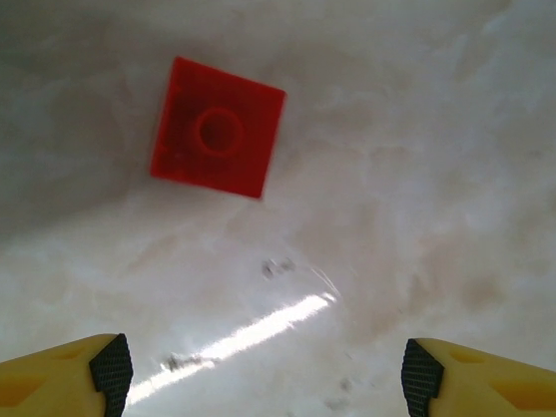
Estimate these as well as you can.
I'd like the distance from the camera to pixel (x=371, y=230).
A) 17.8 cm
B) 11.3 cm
A
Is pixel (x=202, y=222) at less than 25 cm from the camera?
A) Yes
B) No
A
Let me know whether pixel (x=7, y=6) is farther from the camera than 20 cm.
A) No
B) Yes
A
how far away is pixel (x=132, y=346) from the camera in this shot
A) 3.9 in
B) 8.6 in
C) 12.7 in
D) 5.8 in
D
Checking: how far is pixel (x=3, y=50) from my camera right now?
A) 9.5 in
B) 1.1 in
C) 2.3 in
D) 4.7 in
D
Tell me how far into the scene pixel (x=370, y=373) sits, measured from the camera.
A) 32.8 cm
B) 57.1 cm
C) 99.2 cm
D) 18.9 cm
D
